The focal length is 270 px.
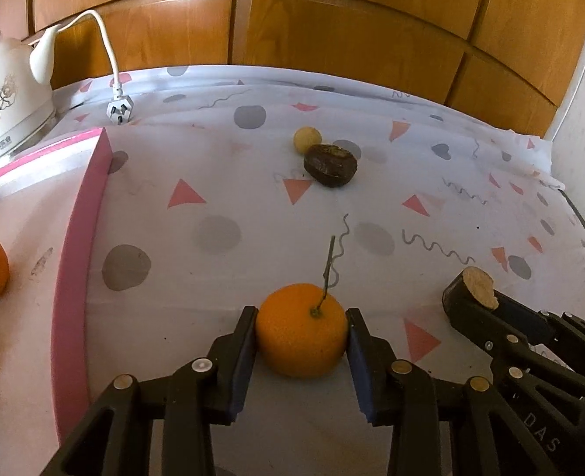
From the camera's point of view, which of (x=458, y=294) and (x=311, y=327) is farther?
(x=458, y=294)

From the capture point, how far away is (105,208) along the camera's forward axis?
0.151 metres

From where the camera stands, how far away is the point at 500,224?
222 millimetres

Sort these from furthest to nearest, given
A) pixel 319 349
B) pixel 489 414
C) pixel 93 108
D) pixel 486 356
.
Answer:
pixel 93 108 → pixel 486 356 → pixel 319 349 → pixel 489 414

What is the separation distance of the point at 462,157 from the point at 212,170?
30.9 centimetres

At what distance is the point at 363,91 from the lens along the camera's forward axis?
0.364 metres

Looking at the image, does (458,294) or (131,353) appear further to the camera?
(458,294)

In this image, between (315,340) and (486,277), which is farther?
(486,277)

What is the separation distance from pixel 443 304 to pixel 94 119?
1.337ft

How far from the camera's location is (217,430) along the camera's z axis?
0.278ft

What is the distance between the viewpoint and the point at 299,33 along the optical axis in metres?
0.309

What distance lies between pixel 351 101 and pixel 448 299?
28.8 cm

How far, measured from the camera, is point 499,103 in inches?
15.09

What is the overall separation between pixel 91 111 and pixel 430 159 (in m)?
0.446

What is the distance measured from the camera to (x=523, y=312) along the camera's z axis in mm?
113

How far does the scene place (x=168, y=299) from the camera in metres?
0.121

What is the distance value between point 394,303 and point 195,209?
135 mm

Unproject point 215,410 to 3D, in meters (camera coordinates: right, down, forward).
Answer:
(-0.022, 0.048, 0.062)

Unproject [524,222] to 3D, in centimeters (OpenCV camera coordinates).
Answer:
(28.2, -2.1, 23.6)

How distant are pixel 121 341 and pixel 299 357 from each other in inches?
3.29

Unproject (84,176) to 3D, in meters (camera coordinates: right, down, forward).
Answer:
(-0.128, -0.038, 0.125)

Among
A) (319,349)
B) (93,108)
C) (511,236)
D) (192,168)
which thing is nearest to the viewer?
(319,349)

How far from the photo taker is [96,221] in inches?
5.54
